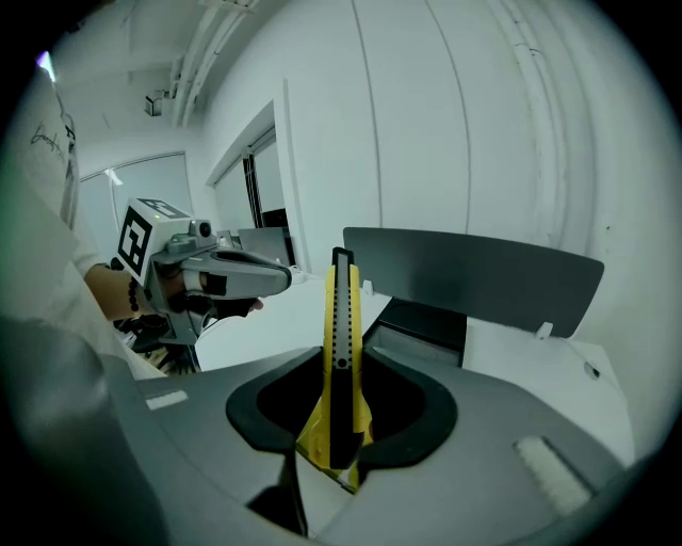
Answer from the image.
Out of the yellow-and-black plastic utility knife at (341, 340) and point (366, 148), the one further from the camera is point (366, 148).
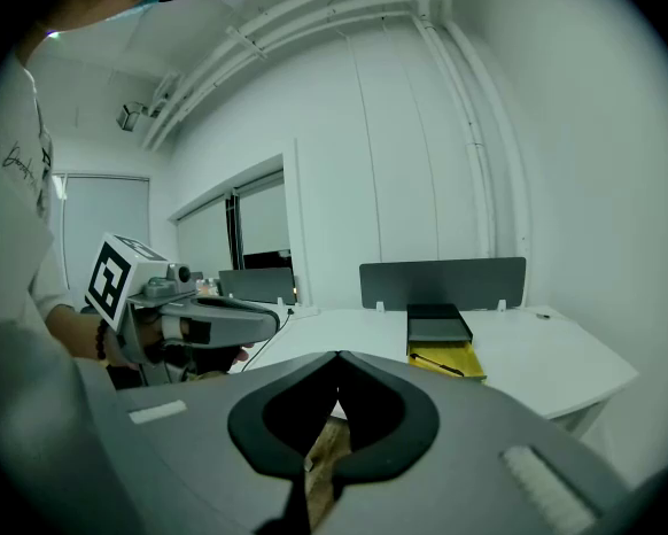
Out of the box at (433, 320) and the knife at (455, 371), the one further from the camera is the box.
